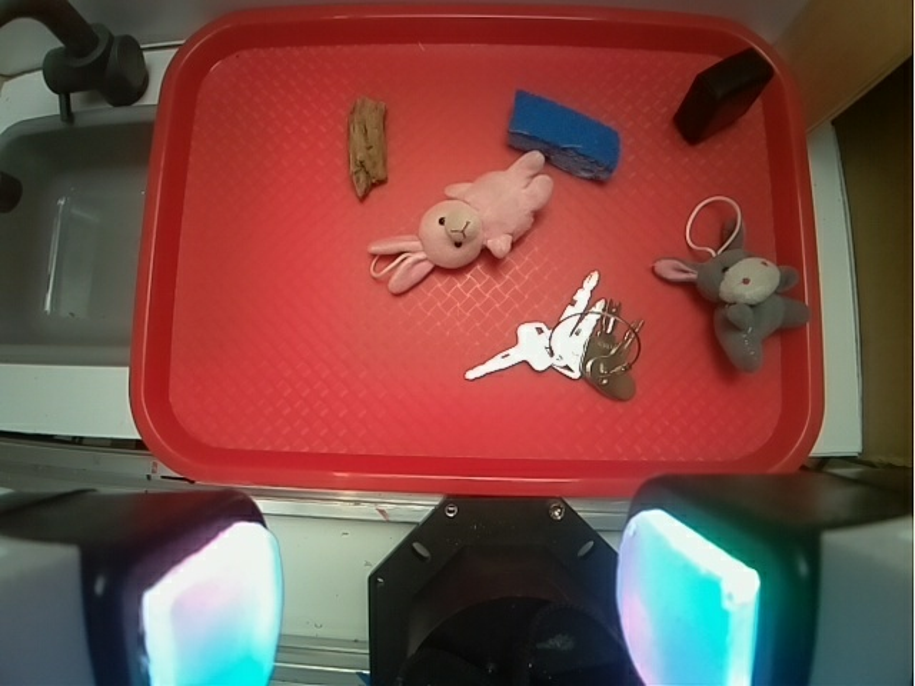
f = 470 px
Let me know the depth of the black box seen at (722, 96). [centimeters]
24.6

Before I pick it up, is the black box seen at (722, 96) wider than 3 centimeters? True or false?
True.

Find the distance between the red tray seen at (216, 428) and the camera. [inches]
11.1

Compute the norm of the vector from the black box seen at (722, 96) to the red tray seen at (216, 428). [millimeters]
348

